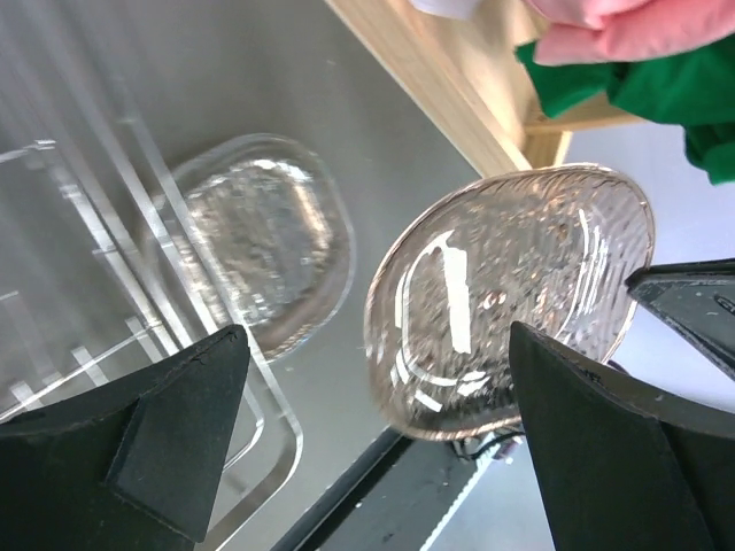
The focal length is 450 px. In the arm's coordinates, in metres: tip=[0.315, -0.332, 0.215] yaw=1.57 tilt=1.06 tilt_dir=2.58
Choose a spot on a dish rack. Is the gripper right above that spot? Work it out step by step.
Dish rack: at (87, 312)
Going straight down, the gripper lands at: (176, 299)
Gap right in the image ≈ -0.050 m
Gap up in the image ≈ -0.004 m
Image right, in the arm's axes = (cos(yaw), sin(yaw)) = (cos(1.57), sin(1.57)) = (0.001, 1.000)
Image up, in the arm's axes = (-sin(yaw), cos(yaw)) = (-1.000, 0.001)
Move = gap right · image right + gap up · image up = -0.050 · (0.001, 1.000) + (-0.004) · (-1.000, 0.001) = (0.004, -0.050) m
Target = tip + move = (0.315, -0.332) + (0.004, -0.050) = (0.319, -0.382) m
Distance to move = √(0.004² + (-0.050)²) = 0.050 m
Lined up (within 0.02 m)? 0.050 ≥ 0.02, so no
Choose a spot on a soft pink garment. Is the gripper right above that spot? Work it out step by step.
Soft pink garment: at (664, 28)
Going straight down, the gripper lands at: (176, 299)
Gap right in the image ≈ 0.172 m
Gap up in the image ≈ 0.144 m
Image right, in the arm's axes = (cos(yaw), sin(yaw)) = (cos(1.57), sin(1.57)) = (0.001, 1.000)
Image up, in the arm's axes = (-sin(yaw), cos(yaw)) = (-1.000, 0.001)
Move = gap right · image right + gap up · image up = 0.172 · (0.001, 1.000) + 0.144 · (-1.000, 0.001) = (-0.144, 0.172) m
Target = tip + move = (0.315, -0.332) + (-0.144, 0.172) = (0.171, -0.160) m
Distance to move = √((-0.144)² + 0.172²) = 0.224 m
Lined up (within 0.02 m)? 0.224 ≥ 0.02, so no
